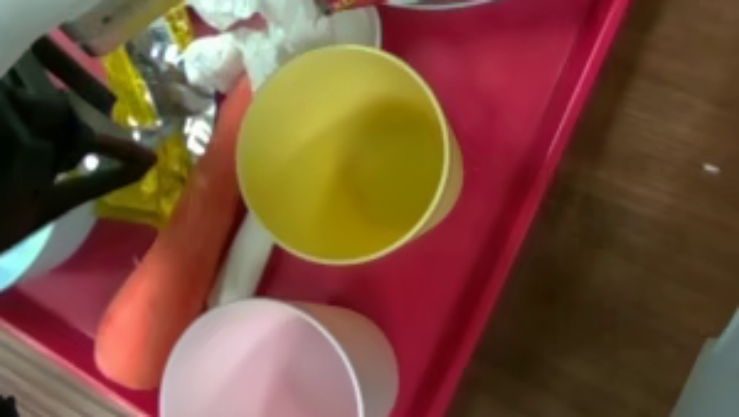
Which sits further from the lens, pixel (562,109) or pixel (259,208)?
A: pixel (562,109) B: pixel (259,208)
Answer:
A
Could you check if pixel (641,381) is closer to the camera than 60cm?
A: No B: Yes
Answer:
B
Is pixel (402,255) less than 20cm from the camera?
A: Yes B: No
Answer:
B
